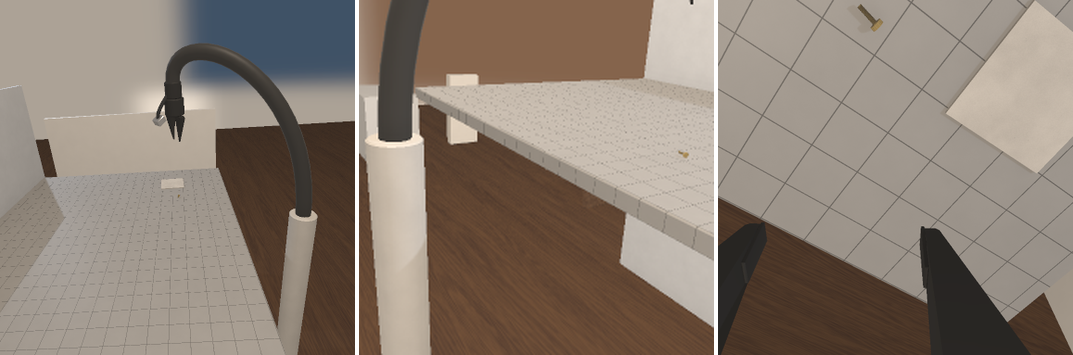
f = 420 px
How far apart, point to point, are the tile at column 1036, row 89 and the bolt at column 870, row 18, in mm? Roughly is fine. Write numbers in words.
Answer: One hundred forty-one millimetres.
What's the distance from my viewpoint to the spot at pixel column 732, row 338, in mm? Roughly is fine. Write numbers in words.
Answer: One thousand six hundred eighty-three millimetres.
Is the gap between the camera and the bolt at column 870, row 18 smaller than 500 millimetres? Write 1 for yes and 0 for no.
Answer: 1
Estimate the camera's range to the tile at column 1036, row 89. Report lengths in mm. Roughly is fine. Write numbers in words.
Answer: Three hundred thirty-six millimetres.
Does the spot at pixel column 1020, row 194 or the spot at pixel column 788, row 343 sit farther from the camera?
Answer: The spot at pixel column 788, row 343.
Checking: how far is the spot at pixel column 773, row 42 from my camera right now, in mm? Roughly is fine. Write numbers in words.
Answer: Three hundred eleven millimetres.
